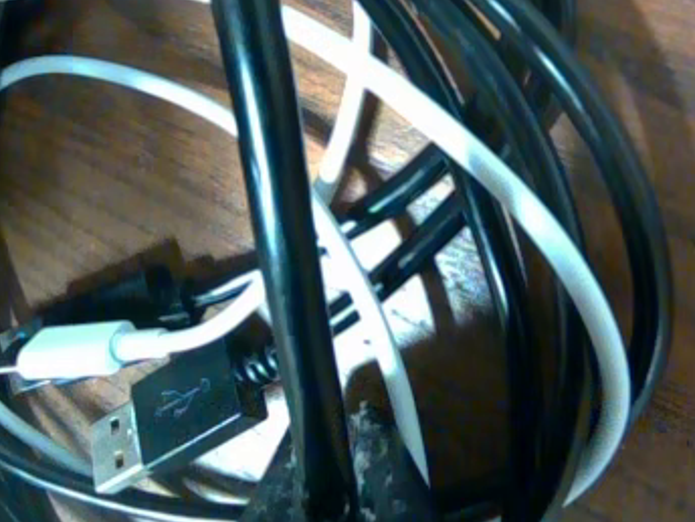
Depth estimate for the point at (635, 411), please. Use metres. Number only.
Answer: 0.082
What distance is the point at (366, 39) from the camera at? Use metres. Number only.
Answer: 0.088
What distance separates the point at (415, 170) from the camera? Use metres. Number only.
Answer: 0.087
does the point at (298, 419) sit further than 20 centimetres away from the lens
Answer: No
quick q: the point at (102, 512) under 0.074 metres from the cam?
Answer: No
